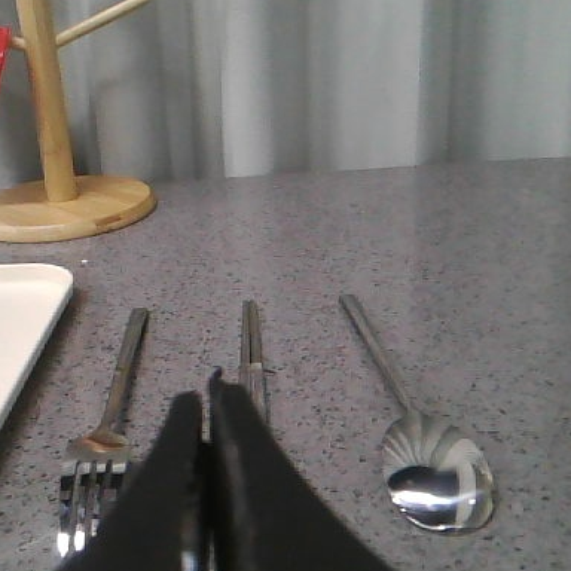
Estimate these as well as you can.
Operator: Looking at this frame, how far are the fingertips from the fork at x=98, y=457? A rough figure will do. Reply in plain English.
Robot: The distance from the fingertips to the fork at x=98, y=457 is 15 centimetres.
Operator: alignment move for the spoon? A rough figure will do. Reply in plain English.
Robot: The horizontal and vertical correction to target the spoon is 8 centimetres to the right and 9 centimetres down.
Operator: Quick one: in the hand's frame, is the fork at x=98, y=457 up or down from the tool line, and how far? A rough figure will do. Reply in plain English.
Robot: The TCP, moving up or down in the gripper's own frame to center on the fork at x=98, y=457, needs to go 9 centimetres down.
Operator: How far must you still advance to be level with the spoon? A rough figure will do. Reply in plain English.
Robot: Along where the gripper points, the separation between its tips and the spoon is 11 centimetres.
